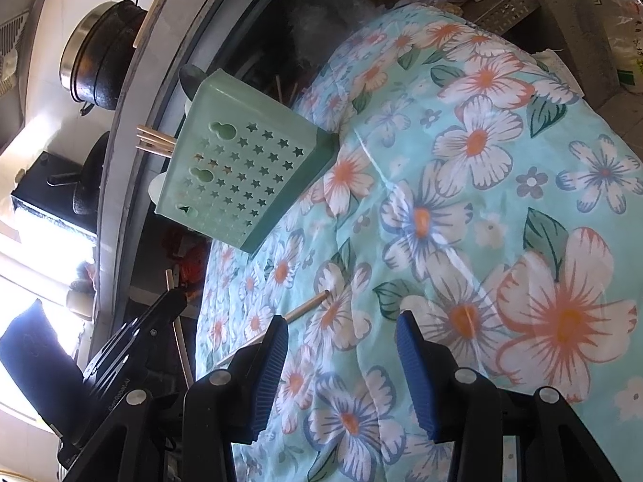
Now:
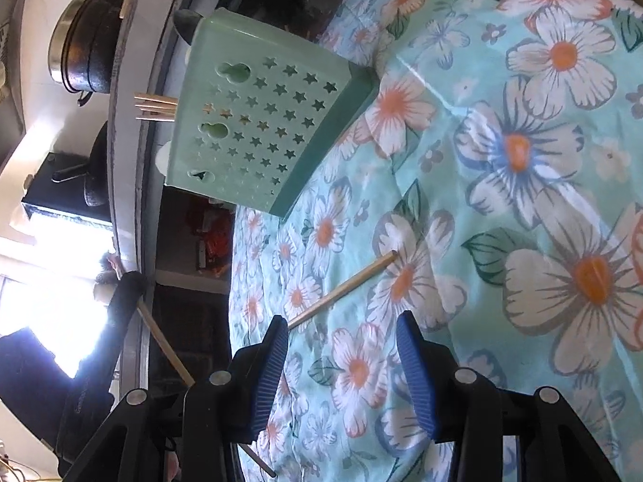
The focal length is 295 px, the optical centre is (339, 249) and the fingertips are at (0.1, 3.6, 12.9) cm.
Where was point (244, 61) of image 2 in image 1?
[232, 123]
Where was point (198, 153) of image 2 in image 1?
[186, 191]
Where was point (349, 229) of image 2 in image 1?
[299, 271]
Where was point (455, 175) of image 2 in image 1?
[377, 237]
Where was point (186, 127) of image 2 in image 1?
[179, 168]
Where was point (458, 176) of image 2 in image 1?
[379, 238]
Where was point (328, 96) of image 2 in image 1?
[296, 159]
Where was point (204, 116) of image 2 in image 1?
[194, 162]
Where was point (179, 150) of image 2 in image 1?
[171, 186]
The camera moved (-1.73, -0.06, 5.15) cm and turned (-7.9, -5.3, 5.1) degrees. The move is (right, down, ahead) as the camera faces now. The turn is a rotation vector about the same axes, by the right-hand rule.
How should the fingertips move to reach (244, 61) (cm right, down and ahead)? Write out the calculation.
In image 1: (232, 123)
Lens distortion: too large to triangulate
Depth ≈ 17.2 cm
Right of the camera ≈ -6.8 cm
Down from the camera ≈ -13.5 cm
Offset = (right, down, depth) − fingertips = (-6.8, -13.5, 17.2) − (0.1, 3.6, 12.9) = (-6.9, -17.1, 4.3) cm
Would the fingertips close on that exact spot? no
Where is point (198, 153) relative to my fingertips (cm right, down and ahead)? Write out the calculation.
In image 1: (186, 191)
Lens distortion: too large to triangulate
Depth ≈ 23.9 cm
Right of the camera ≈ -13.0 cm
Down from the camera ≈ -8.9 cm
Offset = (right, down, depth) − fingertips = (-13.0, -8.9, 23.9) − (0.1, 3.6, 12.9) = (-13.1, -12.5, 11.0) cm
Would the fingertips close on that exact spot? no
